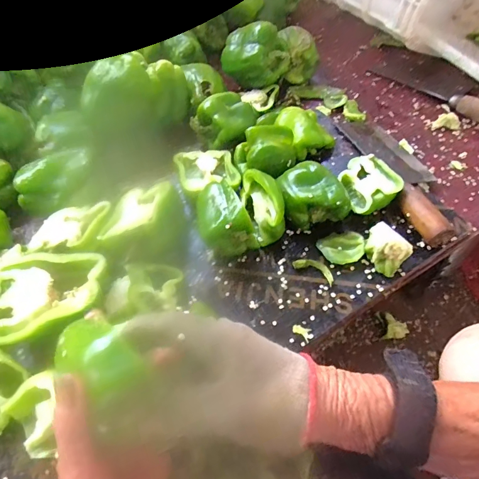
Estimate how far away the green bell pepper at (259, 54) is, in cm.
61.9
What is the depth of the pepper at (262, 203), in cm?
44.2
